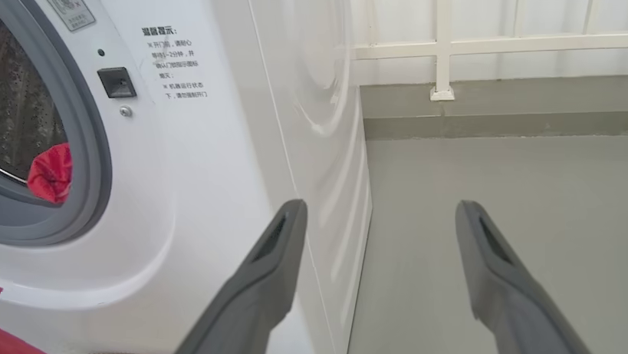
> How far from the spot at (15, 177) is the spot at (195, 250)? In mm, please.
312 mm
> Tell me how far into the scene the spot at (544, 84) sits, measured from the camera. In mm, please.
1031 mm
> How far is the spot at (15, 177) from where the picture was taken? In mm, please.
502 mm
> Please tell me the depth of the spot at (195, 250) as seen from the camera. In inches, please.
13.6 in
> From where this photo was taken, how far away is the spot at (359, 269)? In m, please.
0.648 m
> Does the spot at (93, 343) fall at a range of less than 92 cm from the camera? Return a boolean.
True
